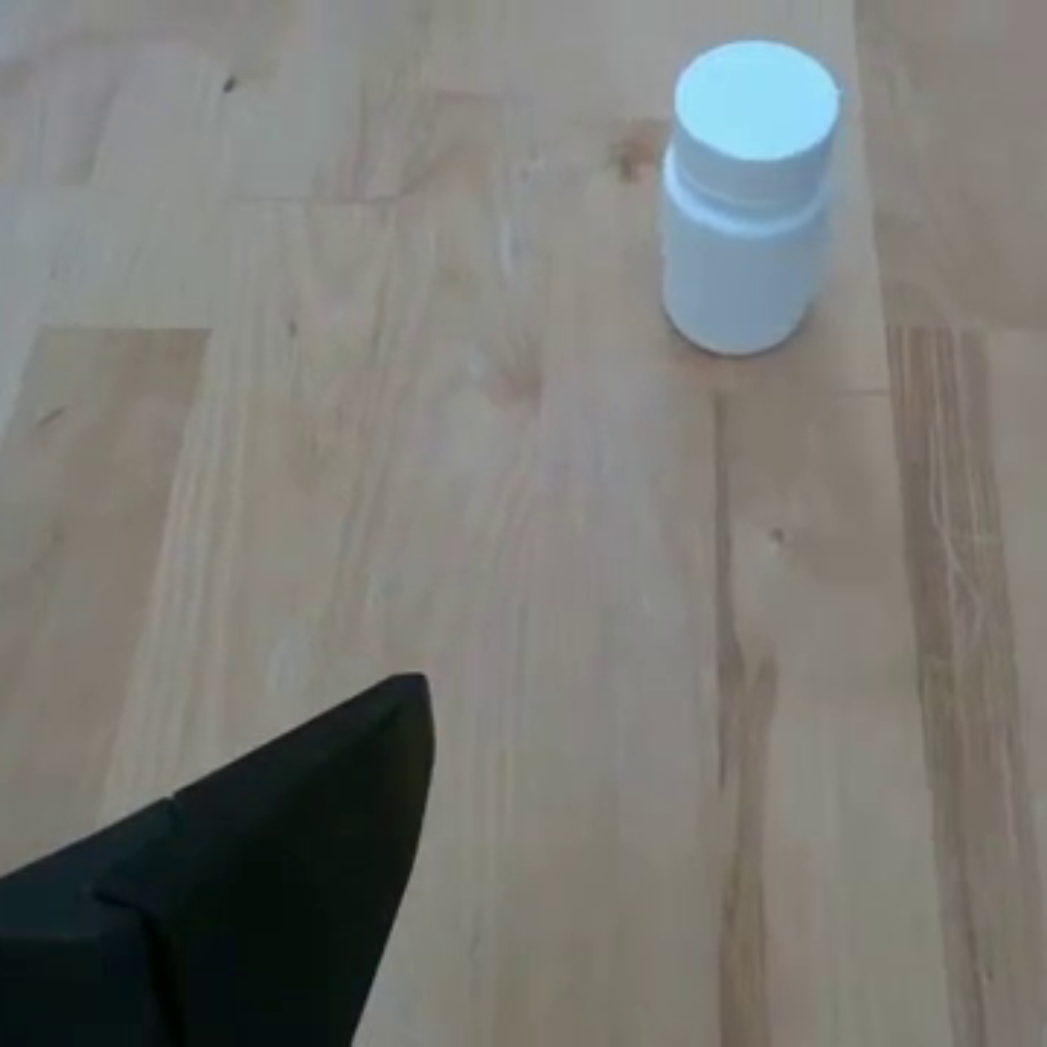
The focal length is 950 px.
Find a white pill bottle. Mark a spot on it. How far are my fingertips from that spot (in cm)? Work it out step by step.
Where the fingertips would meet: at (749, 699), depth ≈ 11.0 cm
White pill bottle: at (754, 91), depth ≈ 20.1 cm
Forward = object depth − fingertip depth = 20.1 − 11.0 = 9.1 cm
Right of the fingertips ≈ 1.0 cm
Down from the fingertips ≈ -11.4 cm
Total distance = √(forward² + right² + down²) = √(9.1² + 1.0² + (-11.4)²) = 14.6 cm
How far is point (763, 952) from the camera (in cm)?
19.8
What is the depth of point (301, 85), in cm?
29.6
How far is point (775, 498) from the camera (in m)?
0.240
